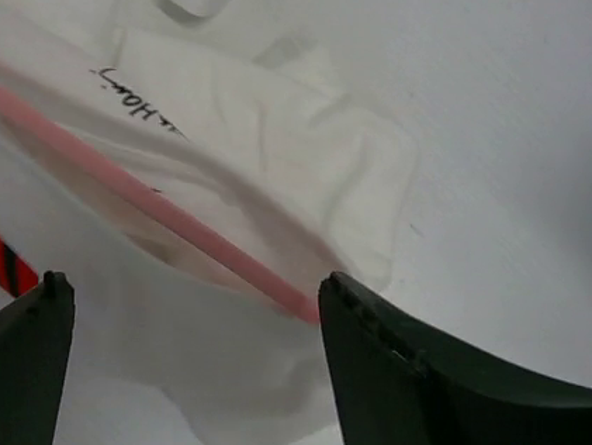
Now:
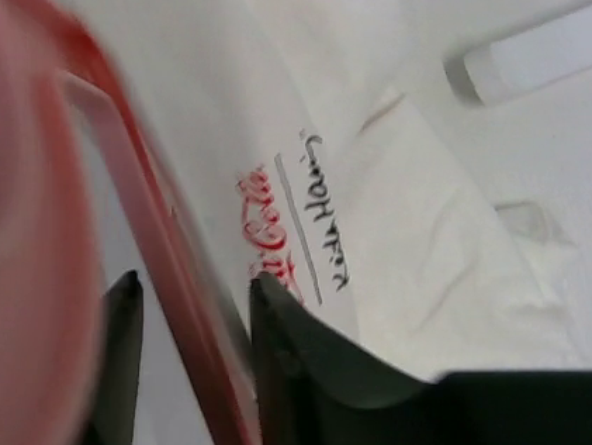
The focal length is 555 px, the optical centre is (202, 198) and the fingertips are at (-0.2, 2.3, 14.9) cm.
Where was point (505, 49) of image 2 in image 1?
out of view
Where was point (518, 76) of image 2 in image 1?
out of view
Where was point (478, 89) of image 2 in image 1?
[186, 7]
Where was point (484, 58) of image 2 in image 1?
out of view
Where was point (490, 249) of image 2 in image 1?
[266, 89]
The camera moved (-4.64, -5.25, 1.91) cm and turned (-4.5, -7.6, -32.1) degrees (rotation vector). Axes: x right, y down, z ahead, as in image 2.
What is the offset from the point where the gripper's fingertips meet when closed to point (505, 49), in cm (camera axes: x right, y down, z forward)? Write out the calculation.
Same point in image 1: out of view, so can't triangulate
Estimated depth ~ 28.0 cm
Right of the camera ~ 15.5 cm
Down from the camera ~ -7.6 cm
From the fingertips = (right, down, depth) - fingertips = (15.5, -7.6, 28.0) - (-0.2, 2.3, 14.9) = (15.7, -9.9, 13.1) cm
Between the fingers? no
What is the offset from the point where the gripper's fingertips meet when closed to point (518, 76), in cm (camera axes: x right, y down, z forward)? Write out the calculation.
Same point in image 1: out of view, so can't triangulate
Estimated depth ~ 27.9 cm
Right of the camera ~ 16.1 cm
Down from the camera ~ -6.2 cm
From the fingertips = (right, down, depth) - fingertips = (16.1, -6.2, 27.9) - (-0.2, 2.3, 14.9) = (16.3, -8.5, 13.0) cm
Between the fingers? no
